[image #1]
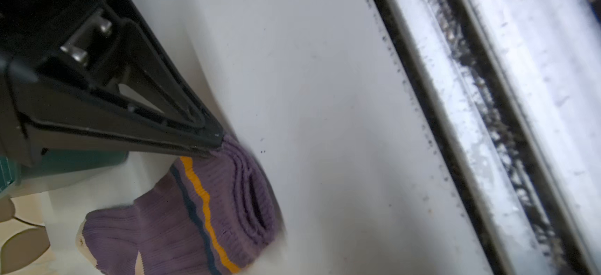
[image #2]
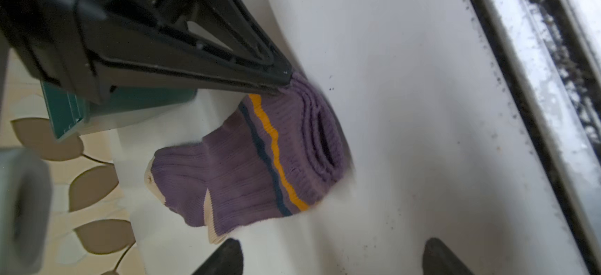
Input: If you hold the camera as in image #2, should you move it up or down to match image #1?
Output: up
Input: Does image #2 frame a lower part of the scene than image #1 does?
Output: yes
